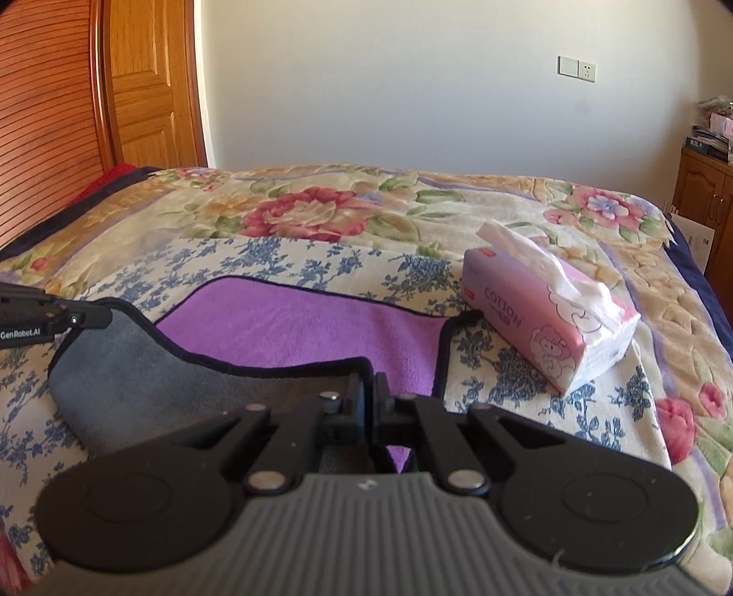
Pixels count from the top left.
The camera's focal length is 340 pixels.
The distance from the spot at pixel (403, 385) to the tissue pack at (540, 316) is 4.5 in.
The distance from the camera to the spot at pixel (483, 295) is 11.7 in.
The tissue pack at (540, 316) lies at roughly 9.1 in from the camera.
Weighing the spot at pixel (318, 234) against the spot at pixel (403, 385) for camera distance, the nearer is the spot at pixel (403, 385).
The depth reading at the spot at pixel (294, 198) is 27.2 in.
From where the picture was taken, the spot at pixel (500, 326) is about 11.1 in away.
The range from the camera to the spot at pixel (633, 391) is 8.4 in.
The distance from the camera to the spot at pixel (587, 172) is 47.1 in.
